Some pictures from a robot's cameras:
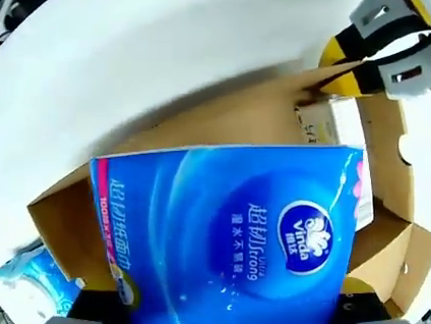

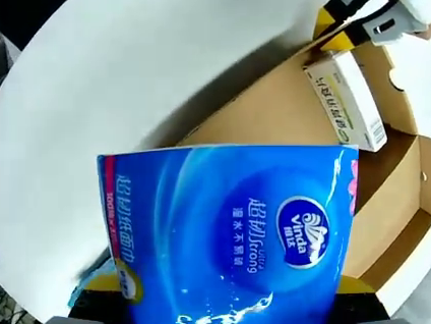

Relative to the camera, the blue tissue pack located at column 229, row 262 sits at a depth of 0.057 m.
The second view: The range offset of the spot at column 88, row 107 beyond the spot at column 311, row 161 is 0.148 m.
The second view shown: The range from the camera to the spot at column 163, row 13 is 0.199 m.
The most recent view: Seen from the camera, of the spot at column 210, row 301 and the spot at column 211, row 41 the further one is the spot at column 211, row 41.
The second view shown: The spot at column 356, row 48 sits 0.182 m from the camera.
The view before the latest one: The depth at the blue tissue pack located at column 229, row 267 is 0.058 m.
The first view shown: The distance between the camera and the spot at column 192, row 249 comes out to 0.059 m.
